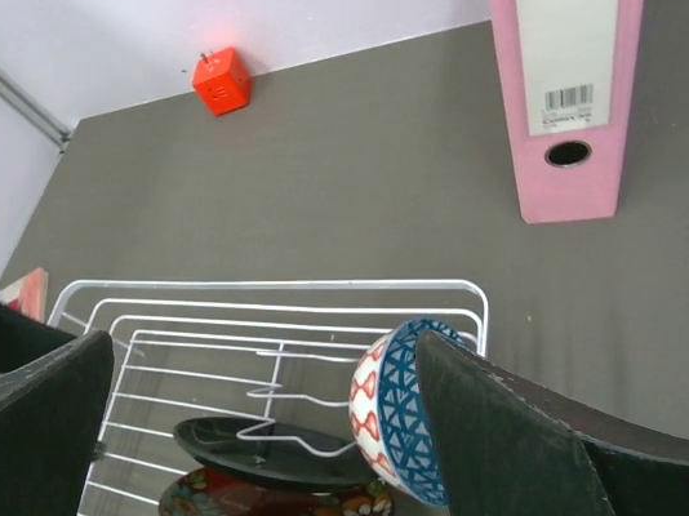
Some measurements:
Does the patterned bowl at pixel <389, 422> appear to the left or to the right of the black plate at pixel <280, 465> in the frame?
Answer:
Right
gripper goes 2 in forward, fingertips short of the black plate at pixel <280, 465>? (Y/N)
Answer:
N
